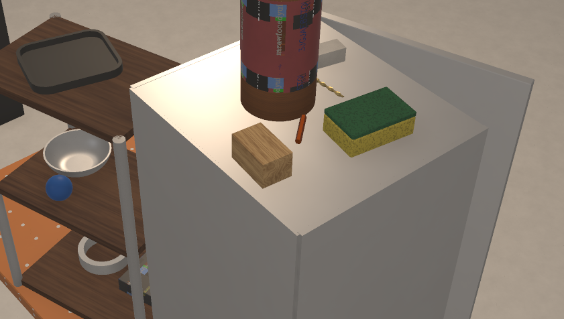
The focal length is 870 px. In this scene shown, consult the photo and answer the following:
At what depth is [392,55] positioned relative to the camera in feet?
3.727

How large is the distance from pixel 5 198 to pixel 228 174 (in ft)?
3.241

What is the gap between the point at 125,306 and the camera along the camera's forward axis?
1.542 metres

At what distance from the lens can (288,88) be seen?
956 mm

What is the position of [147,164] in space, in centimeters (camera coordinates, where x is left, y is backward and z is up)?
(16.7, -107.5, -0.6)

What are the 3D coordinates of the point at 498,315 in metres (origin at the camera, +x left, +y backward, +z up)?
(-0.629, -2.524, -0.453)

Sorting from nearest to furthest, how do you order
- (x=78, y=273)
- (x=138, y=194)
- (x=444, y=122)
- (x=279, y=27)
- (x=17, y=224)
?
(x=279, y=27)
(x=444, y=122)
(x=138, y=194)
(x=78, y=273)
(x=17, y=224)

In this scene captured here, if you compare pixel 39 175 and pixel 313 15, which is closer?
pixel 313 15

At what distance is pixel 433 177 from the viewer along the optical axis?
96.3cm

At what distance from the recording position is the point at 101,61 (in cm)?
131.3

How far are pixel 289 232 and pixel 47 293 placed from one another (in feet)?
2.755

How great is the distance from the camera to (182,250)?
1099mm

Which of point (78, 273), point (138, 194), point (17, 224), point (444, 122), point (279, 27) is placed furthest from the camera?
point (17, 224)

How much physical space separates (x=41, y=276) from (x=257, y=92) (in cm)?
80.2

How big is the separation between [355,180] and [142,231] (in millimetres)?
550

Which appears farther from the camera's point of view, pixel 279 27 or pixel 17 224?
pixel 17 224

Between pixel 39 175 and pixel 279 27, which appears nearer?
pixel 279 27

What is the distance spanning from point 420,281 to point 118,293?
0.672 metres

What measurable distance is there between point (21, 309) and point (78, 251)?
0.990 m

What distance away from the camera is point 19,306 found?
98.22 inches

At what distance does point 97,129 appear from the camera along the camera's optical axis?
3.919ft

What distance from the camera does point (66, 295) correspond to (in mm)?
1558

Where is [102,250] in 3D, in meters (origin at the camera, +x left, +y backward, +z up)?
(0.340, -1.643, -0.172)
